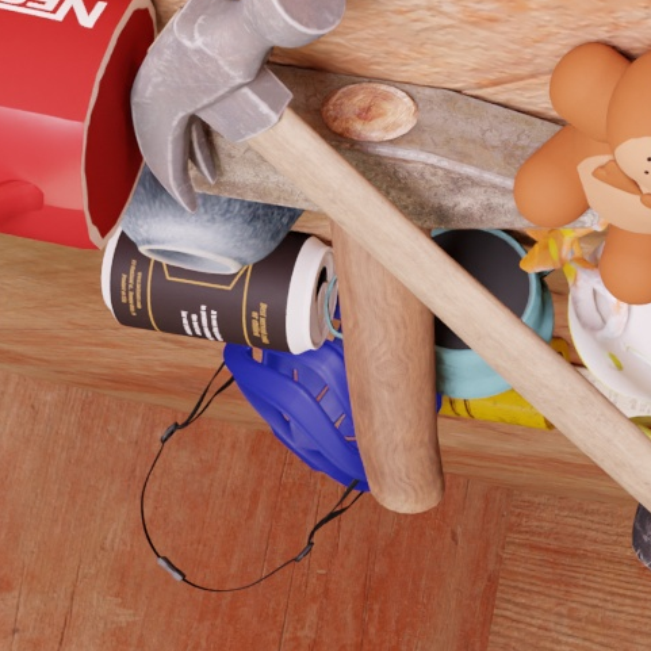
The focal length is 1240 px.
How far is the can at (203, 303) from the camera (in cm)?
74.5
